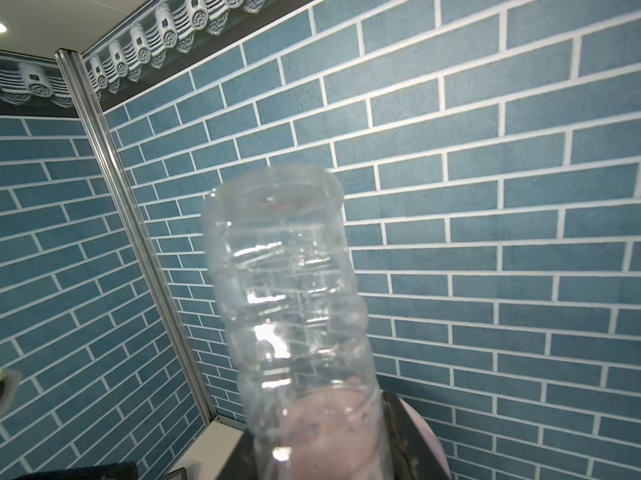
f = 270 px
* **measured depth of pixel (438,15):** 0.315 metres
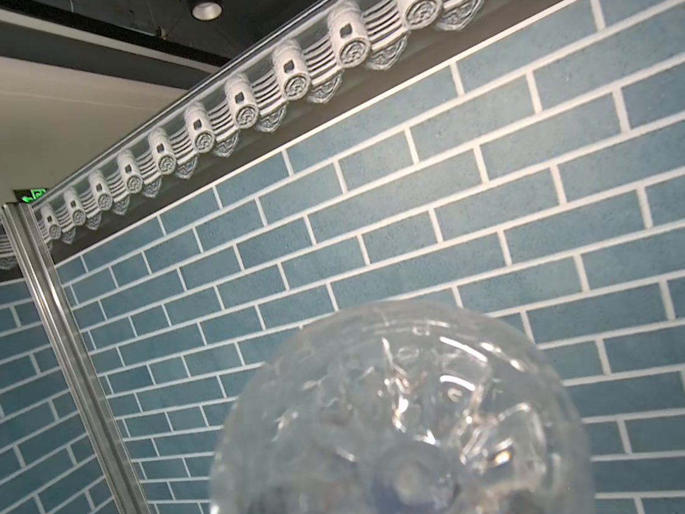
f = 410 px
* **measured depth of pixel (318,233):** 0.508 metres
